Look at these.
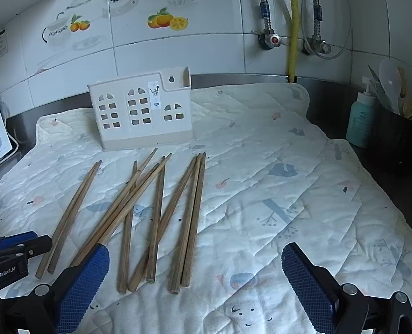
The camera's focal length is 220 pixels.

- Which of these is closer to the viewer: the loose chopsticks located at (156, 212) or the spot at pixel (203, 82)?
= loose chopsticks located at (156, 212)
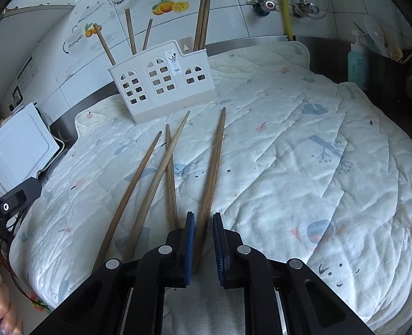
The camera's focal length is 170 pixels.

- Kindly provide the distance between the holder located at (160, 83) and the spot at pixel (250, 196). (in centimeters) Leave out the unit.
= 27.2
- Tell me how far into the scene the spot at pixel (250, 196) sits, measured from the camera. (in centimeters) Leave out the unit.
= 13.4
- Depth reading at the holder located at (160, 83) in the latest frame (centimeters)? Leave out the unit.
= 29.3
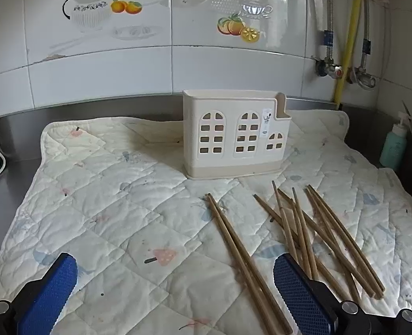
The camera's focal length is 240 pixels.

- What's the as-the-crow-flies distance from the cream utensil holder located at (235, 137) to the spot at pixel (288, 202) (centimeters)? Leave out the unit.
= 13.7
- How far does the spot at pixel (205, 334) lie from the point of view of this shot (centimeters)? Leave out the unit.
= 18.4
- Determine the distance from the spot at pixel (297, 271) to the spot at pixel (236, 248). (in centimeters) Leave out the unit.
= 19.7
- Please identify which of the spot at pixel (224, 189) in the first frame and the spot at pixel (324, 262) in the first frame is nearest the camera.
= spot at pixel (324, 262) in the first frame
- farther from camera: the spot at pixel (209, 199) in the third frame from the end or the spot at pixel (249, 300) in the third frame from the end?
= spot at pixel (209, 199) in the third frame from the end
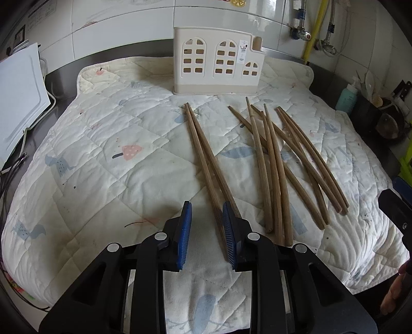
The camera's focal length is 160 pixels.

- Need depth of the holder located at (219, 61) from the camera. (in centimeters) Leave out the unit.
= 25.6
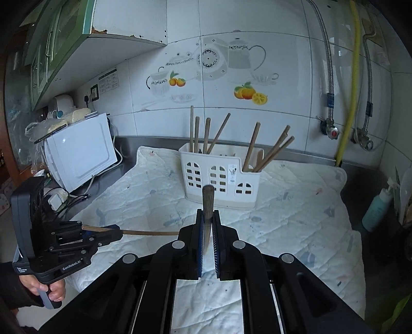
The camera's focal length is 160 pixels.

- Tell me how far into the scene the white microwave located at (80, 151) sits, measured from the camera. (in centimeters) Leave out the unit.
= 48.2
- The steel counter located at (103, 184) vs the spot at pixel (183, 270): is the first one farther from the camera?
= yep
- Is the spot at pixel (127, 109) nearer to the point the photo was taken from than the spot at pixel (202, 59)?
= nope
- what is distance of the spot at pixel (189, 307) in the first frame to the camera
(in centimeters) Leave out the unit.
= 14.0
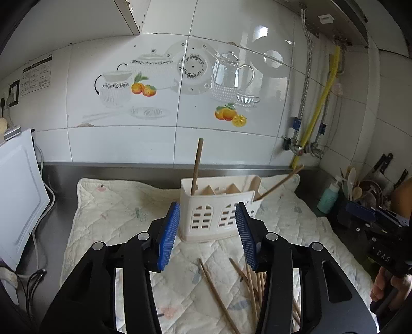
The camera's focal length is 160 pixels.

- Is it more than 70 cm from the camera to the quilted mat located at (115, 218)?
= nope
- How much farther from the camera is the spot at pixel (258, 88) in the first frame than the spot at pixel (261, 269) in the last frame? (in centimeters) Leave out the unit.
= 43.5
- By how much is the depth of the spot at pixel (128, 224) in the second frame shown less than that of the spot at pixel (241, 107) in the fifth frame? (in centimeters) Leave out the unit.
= 29.3
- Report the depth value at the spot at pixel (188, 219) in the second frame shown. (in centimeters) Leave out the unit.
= 10.8
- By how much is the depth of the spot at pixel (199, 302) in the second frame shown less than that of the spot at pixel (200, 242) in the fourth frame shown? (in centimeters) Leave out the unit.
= 3.7
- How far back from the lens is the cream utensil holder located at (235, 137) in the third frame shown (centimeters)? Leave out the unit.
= 40.1
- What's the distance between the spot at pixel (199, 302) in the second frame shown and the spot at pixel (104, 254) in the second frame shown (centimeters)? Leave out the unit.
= 10.0
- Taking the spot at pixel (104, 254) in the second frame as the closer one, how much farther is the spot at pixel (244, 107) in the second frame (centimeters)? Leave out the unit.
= 14.2
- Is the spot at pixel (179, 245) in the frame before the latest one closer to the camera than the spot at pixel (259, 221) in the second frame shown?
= yep
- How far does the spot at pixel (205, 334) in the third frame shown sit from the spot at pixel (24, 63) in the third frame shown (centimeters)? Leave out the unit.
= 60.9
